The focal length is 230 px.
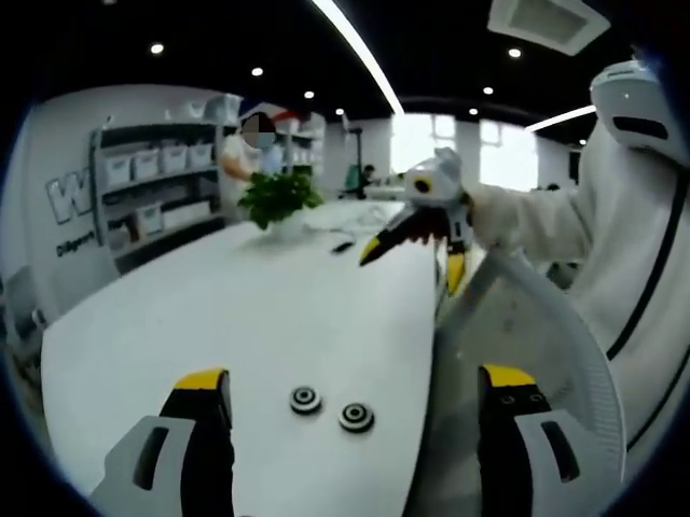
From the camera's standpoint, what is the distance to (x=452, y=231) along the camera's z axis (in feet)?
0.93

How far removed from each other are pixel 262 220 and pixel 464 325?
0.81 m

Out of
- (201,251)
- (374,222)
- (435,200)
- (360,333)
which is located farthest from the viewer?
(374,222)

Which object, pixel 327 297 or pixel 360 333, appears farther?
pixel 327 297

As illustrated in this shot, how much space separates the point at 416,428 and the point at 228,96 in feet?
10.32

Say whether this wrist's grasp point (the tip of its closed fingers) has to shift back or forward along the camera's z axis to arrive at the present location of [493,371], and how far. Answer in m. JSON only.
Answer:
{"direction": "back", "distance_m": 0.027}

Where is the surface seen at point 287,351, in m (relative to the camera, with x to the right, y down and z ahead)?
(-0.109, 0.149, 0.368)

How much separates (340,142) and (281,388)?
17.711 ft

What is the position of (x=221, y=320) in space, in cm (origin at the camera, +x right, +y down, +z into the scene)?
(-28.6, 12.2, 44.2)

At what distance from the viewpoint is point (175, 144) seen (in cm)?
176.2

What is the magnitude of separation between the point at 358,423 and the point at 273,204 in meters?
0.81

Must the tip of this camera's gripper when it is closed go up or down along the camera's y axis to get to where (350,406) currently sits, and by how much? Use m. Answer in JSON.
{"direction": "down", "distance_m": 0.119}

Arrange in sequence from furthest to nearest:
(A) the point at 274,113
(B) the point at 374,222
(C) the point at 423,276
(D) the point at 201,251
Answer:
(A) the point at 274,113, (B) the point at 374,222, (D) the point at 201,251, (C) the point at 423,276

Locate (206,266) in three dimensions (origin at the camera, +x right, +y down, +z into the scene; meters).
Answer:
(-0.529, 0.004, 0.726)

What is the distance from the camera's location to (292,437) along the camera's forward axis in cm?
21.9

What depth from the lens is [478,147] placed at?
4.08m

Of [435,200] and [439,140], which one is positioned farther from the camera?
[439,140]

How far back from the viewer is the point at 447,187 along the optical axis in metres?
0.27

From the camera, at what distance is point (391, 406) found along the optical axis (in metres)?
0.26

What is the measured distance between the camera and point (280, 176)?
0.86 metres

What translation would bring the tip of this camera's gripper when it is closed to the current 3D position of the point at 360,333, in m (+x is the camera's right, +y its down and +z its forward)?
(0.016, 0.068, 0.298)

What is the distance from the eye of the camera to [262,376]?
0.31 metres

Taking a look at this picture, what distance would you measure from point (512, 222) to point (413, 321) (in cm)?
26.6

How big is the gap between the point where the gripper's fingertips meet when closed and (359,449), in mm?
183

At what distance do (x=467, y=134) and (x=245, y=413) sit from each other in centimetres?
568.2

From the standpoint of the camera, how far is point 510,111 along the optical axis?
3.02 meters

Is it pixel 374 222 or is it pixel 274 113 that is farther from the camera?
pixel 274 113
